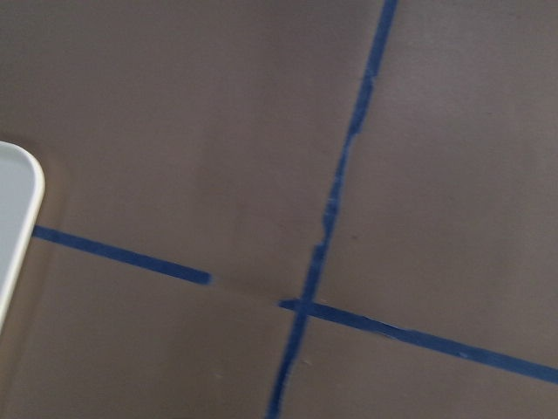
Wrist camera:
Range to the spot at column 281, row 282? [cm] 29.5cm.
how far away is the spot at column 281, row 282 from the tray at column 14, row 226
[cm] 21.5cm.
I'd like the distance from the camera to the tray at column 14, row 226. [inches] 12.5in.
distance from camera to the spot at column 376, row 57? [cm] 30.4cm.
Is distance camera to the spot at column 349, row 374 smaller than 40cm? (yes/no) Yes.
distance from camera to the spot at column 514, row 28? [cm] 29.5cm.
